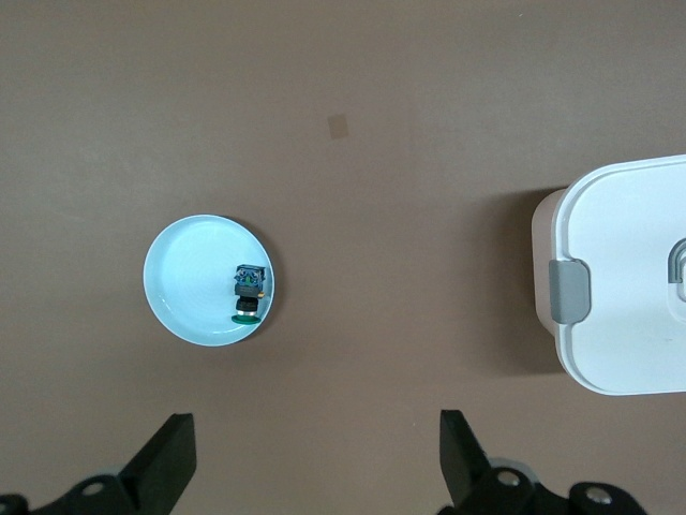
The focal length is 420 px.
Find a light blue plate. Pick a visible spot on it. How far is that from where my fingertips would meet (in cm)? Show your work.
Where the fingertips would meet: at (320, 419), depth ≈ 16.4 cm
Light blue plate: at (194, 258), depth ≈ 58.3 cm
Ahead = object depth − fingertip depth = 58.3 − 16.4 = 41.9 cm
Right of the fingertips ≈ -20.3 cm
Down from the fingertips ≈ -6.8 cm
Total distance = √(ahead² + right² + down²) = √(41.9² + (-20.3)² + (-6.8)²) = 47.1 cm
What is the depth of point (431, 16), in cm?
51.9
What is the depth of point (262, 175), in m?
0.56
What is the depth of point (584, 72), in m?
0.52
